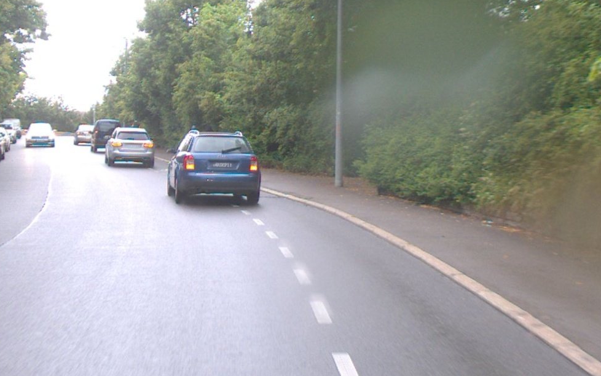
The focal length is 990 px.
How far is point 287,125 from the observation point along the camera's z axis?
34948 mm

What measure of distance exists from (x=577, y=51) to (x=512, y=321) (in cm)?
722

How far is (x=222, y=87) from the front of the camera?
42.9 metres

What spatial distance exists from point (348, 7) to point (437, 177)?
32.5 feet

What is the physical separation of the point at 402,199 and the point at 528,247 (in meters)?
8.54

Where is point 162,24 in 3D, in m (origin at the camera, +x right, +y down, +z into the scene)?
(-7.26, -8.19, 51.93)

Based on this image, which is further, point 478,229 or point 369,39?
point 369,39

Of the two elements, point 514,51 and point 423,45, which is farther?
point 423,45

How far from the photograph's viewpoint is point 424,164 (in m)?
18.8

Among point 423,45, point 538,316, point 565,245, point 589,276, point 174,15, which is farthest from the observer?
point 174,15

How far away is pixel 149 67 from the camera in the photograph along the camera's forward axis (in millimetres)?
57830

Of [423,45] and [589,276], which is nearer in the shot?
[589,276]

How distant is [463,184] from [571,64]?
4292 mm

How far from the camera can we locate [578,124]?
12.3 metres

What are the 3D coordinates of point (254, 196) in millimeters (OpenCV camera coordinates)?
(-944, 146, 20192)

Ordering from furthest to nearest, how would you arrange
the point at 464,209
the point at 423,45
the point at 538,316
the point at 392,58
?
1. the point at 392,58
2. the point at 423,45
3. the point at 464,209
4. the point at 538,316

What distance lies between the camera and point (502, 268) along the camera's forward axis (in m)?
10.6

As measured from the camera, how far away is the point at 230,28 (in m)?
46.4

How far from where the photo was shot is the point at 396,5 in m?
26.5

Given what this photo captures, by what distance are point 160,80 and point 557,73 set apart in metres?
37.7

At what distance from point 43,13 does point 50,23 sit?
0.92 m

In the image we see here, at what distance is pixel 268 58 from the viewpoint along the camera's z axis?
38.6 metres

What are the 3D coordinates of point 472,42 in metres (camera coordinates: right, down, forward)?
(4.60, -3.72, 26.33)
